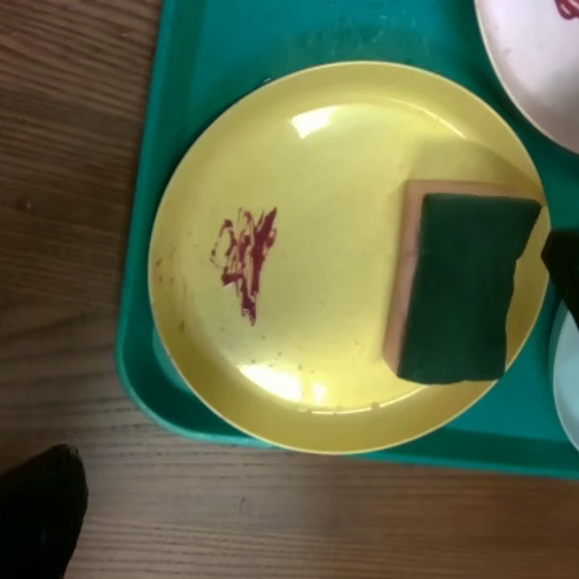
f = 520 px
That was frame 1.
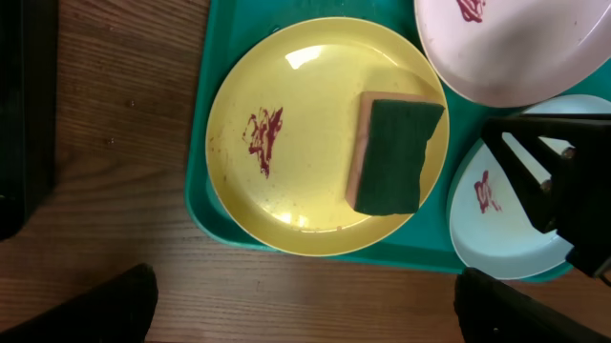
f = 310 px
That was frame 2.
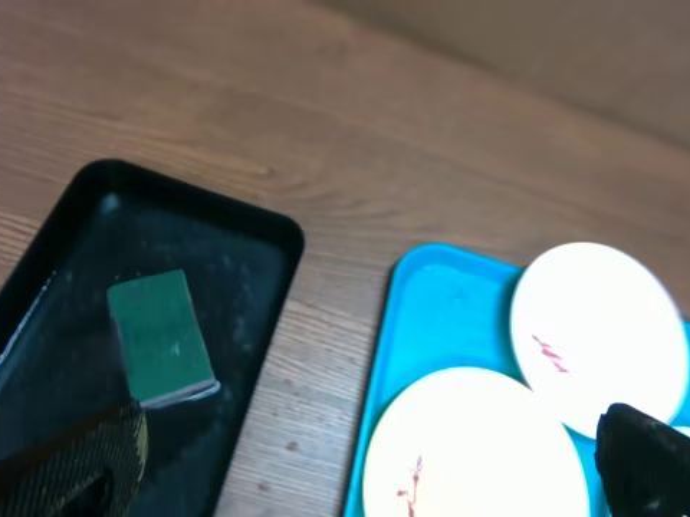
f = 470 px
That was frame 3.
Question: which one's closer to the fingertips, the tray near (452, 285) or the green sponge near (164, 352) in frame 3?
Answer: green sponge

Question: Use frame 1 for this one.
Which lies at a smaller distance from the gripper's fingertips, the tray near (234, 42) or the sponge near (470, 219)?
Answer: sponge

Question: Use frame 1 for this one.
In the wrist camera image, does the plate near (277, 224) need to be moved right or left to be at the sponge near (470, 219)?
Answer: right

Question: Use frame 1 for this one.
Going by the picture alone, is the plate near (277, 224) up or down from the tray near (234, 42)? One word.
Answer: down

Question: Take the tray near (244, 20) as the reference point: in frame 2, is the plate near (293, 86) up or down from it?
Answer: down

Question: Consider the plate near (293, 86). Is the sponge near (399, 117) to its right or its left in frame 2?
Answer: right

